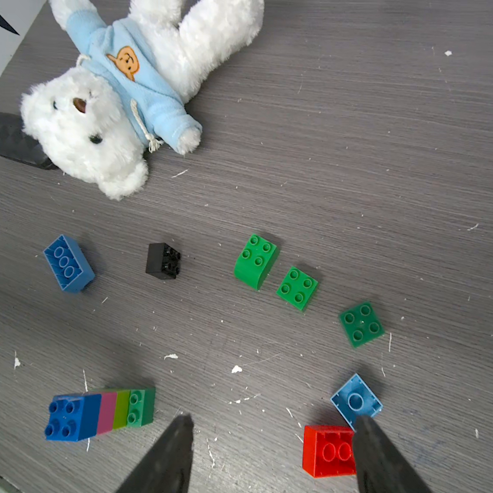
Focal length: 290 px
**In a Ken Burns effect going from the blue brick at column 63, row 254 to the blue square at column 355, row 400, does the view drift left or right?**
right

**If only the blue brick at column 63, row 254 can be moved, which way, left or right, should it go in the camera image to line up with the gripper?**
right

